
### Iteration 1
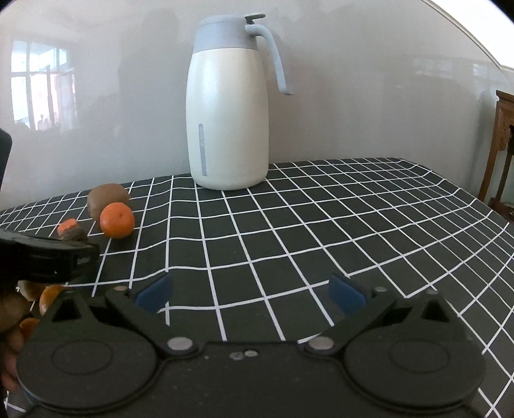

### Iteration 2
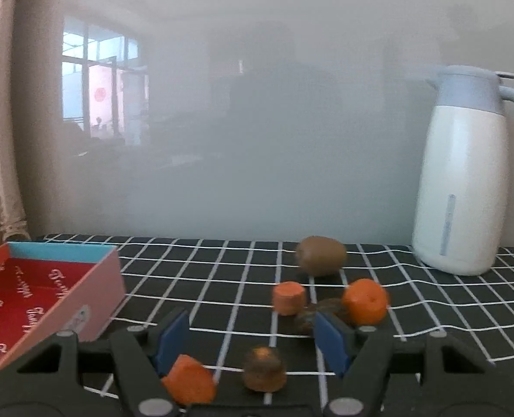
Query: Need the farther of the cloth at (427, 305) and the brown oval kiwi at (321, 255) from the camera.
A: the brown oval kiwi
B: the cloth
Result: A
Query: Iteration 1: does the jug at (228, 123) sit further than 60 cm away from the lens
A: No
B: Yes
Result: A
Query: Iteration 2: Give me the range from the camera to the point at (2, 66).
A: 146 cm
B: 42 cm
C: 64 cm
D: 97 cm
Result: B
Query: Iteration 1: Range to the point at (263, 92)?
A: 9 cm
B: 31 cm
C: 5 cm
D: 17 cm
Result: B
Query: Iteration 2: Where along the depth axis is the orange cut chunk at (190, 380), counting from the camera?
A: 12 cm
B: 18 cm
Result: B
